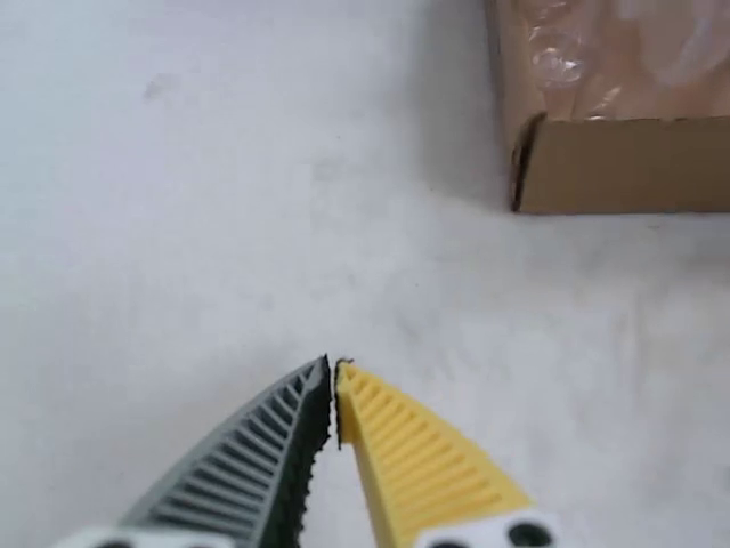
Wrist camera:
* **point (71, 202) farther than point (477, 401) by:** 52 millimeters
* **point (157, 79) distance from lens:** 254 millimeters
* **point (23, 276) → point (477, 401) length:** 183 millimeters
